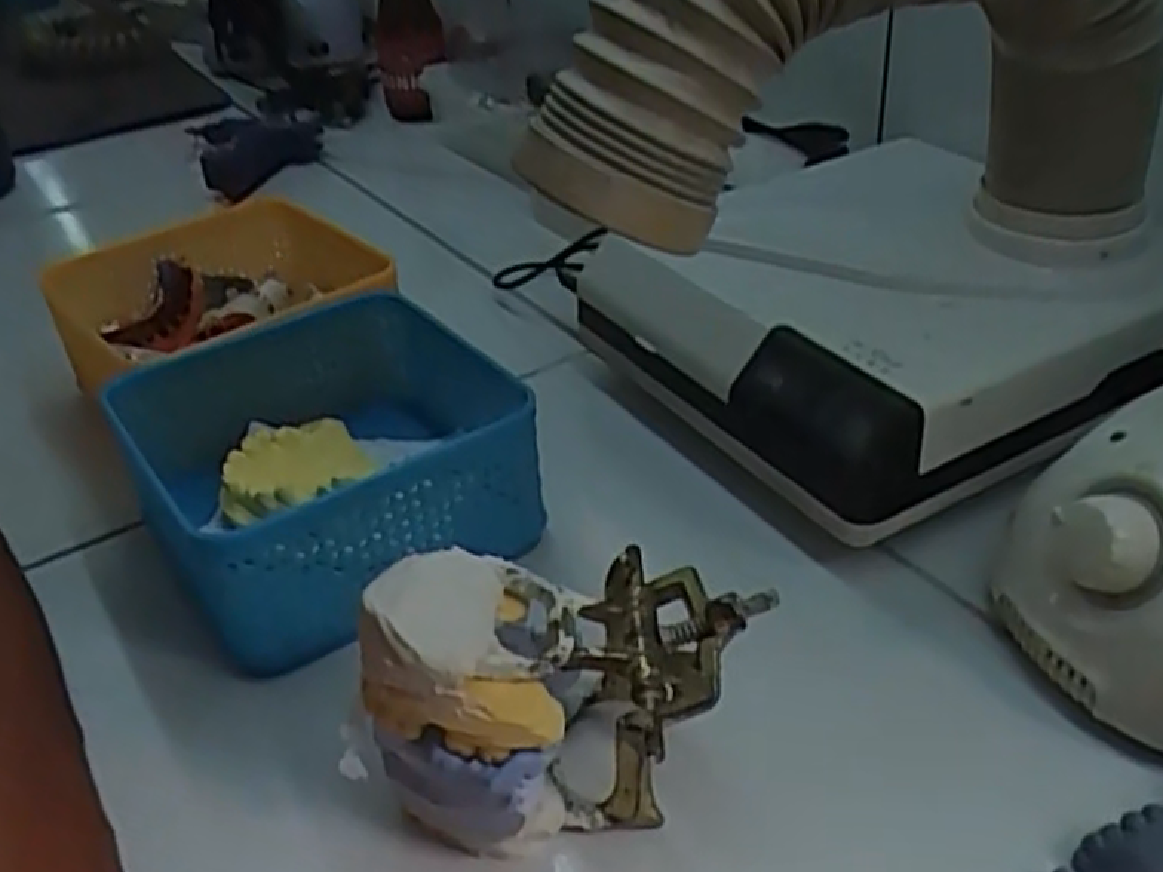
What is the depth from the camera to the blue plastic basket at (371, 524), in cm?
42.4
